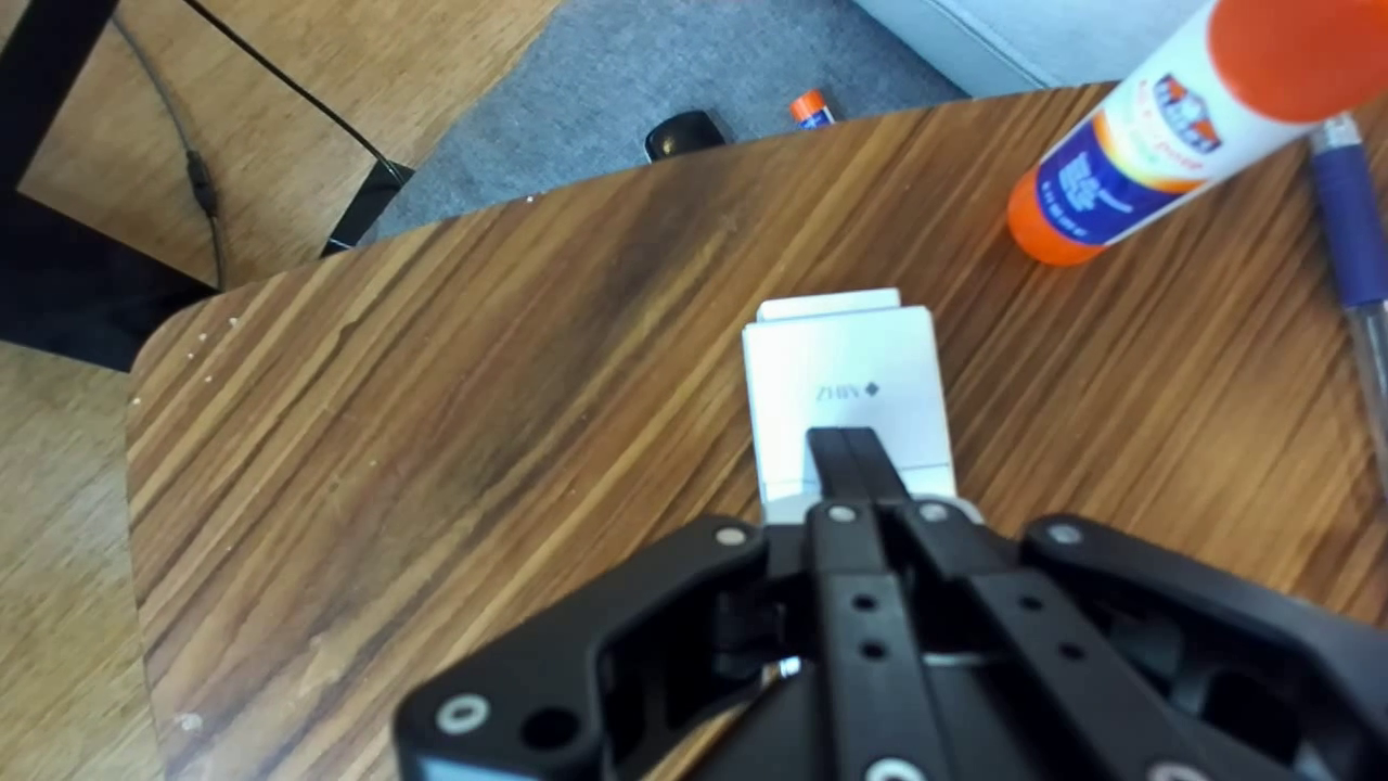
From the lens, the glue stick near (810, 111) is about 67.3 cm away.
